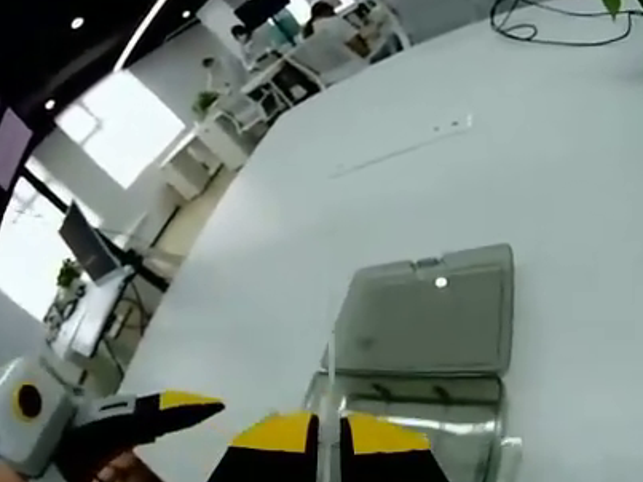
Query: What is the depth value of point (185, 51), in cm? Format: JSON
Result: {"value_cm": 533.9}
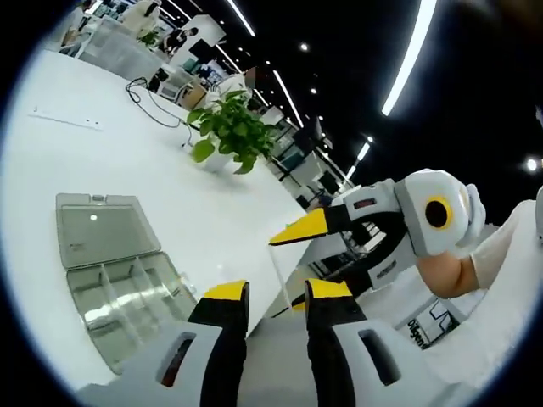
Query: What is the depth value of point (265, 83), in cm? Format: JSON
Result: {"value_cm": 474.3}
